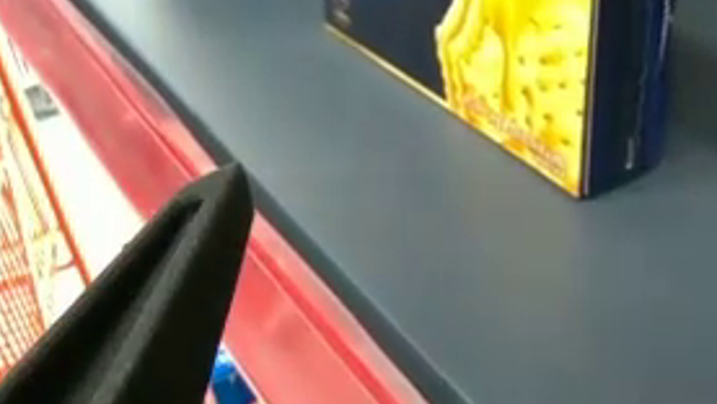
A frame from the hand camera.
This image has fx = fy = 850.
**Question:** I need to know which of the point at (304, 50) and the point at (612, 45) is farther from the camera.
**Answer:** The point at (304, 50) is further away.

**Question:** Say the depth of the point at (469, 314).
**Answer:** 25.3 centimetres, roughly.

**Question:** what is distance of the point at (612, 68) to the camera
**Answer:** 26.2 centimetres, roughly.

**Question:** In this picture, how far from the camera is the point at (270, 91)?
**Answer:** Approximately 36.0 centimetres.

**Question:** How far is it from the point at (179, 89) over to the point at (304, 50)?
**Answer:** It's about 5.5 centimetres.

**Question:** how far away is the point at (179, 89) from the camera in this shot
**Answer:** Looks like 36.9 centimetres.

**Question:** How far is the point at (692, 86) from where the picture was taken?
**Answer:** 32.7 centimetres, roughly.

